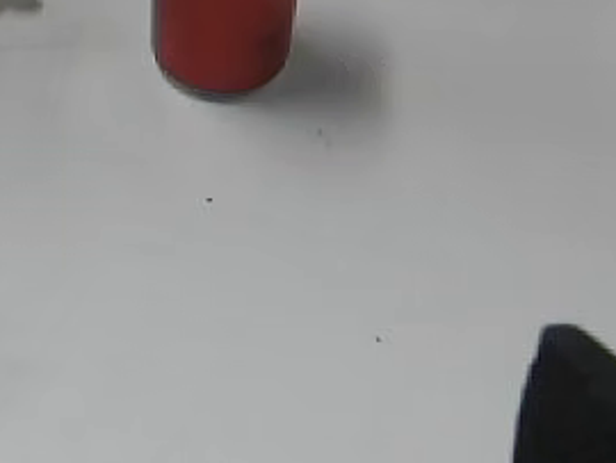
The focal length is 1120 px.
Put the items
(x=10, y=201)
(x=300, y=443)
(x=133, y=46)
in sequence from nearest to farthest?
(x=300, y=443) → (x=10, y=201) → (x=133, y=46)

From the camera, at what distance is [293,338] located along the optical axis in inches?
14.43

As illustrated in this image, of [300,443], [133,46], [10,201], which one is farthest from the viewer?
[133,46]

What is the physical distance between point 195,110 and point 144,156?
1.15 inches

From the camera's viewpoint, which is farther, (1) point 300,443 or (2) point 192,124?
(2) point 192,124

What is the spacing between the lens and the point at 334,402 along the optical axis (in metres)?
0.35

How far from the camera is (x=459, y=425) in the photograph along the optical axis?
0.35 metres

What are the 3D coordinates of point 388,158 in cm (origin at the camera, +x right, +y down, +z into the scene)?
(3.0, -2.7, 41.8)

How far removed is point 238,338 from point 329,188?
7.3 centimetres

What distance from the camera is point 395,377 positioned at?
1.188ft

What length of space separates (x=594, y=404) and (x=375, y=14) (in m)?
0.38

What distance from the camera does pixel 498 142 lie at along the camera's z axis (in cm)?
42.7

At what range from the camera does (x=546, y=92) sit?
445 millimetres

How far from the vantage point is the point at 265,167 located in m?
0.41

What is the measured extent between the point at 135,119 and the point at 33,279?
0.261 feet

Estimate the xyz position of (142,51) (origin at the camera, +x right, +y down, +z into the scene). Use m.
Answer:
(-0.066, -0.072, 0.439)

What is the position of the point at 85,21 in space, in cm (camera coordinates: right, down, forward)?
(-9.0, -8.5, 44.7)

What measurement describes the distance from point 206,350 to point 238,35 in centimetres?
11.5

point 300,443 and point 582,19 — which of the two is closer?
point 300,443

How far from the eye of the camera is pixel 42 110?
415mm

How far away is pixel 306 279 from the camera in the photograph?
0.38 meters

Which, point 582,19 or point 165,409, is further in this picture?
point 582,19

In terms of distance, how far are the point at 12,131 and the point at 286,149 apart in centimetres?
10.2
